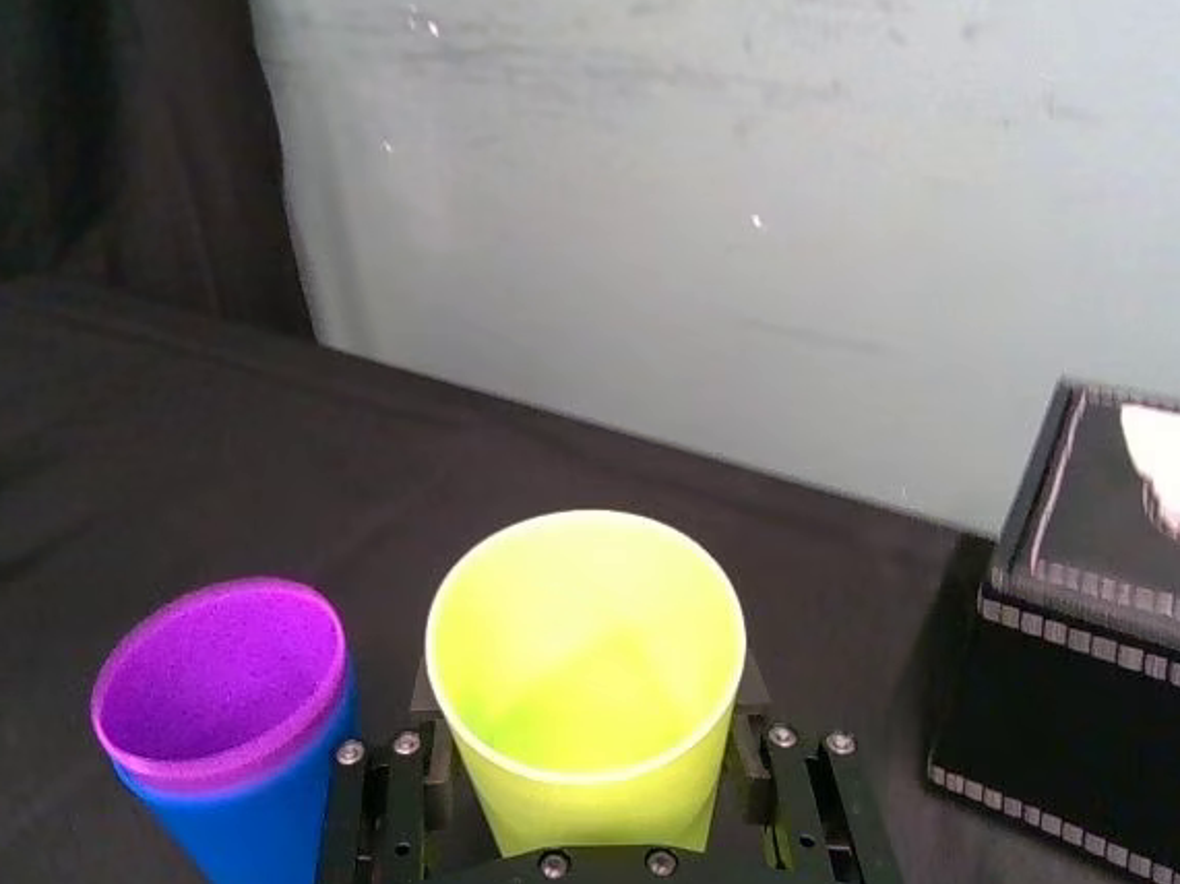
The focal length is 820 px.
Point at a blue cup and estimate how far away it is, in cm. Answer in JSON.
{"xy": [226, 697], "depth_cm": 24.1}
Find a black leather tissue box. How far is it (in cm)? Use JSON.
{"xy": [1061, 736], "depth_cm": 22.6}
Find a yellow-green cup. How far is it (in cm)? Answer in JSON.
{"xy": [590, 639], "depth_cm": 18.5}
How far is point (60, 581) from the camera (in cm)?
39.1
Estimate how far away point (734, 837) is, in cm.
25.2
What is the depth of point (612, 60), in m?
0.647
